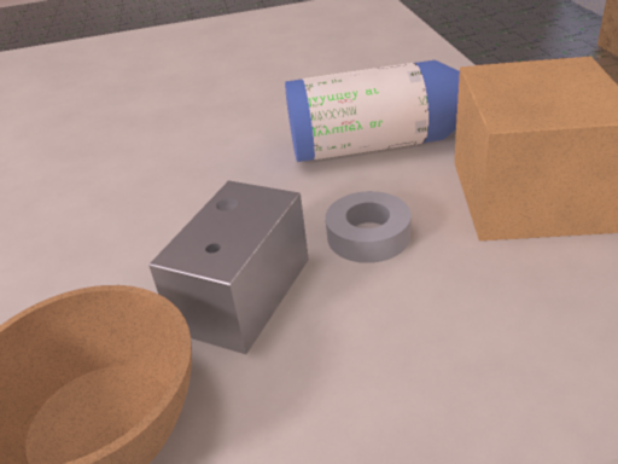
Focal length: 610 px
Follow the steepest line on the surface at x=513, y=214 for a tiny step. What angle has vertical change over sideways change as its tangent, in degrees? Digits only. 90
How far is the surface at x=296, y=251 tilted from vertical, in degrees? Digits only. 0
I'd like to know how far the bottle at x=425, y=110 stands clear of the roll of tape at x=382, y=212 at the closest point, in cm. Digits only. 7
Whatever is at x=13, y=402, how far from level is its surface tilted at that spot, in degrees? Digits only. 64
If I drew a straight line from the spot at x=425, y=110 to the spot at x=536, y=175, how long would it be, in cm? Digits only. 13
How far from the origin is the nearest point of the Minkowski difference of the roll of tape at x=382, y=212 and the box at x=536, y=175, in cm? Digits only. 5
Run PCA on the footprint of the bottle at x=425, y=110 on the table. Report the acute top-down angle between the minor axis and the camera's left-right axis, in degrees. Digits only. 86
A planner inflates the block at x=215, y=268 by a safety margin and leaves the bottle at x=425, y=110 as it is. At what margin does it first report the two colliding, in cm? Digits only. 10
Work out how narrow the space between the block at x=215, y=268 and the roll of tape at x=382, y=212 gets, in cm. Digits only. 2
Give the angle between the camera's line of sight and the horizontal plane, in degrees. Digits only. 37
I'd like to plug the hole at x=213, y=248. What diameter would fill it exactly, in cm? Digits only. 1
